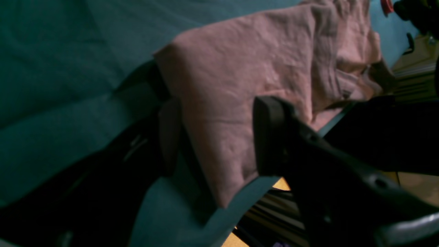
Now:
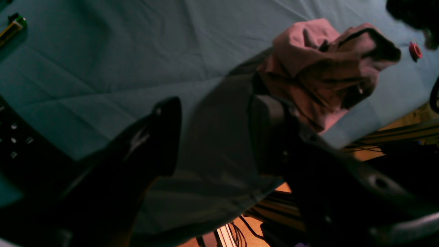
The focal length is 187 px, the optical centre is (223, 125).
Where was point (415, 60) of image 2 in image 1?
[386, 15]
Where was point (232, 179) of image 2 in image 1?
[192, 235]
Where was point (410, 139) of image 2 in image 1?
hidden
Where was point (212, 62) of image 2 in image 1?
[128, 53]
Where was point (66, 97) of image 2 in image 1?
out of view
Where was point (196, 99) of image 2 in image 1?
[109, 128]
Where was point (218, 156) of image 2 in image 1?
[166, 210]
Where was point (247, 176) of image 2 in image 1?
[213, 223]
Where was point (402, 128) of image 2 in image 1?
hidden
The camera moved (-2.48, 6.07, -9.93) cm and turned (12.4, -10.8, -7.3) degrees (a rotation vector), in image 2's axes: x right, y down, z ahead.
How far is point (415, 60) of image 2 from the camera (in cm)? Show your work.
Match in image 1: (386, 15)
Lens distortion: too large to triangulate
Depth by eye ≈ 49.1 cm
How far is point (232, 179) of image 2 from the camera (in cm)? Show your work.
Match in image 1: (192, 235)
Lens distortion: small
Corrected for the turn = (192, 235) rotated by (-12.4, 10.8, 7.3) degrees = (207, 291)
Shift in y = 291 − 179 = 112 px
Pixels from centre = 291 − 125 = 166 px
Depth = (focal length × move down − pixels from centre × move ahead) / shift = (187 × 6.07 − 166 × (-9.93)) / 112 = (1135.09 − (-1648.38)) / 112 = 2783.47 / 112 = 24.9 cm
